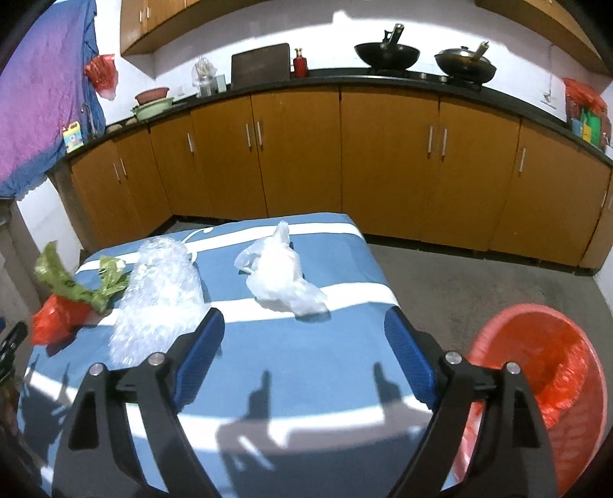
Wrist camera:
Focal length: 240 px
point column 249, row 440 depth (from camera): 13.0 cm.
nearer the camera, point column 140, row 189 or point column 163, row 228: Point column 140, row 189.
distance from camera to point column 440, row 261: 99.1 cm.
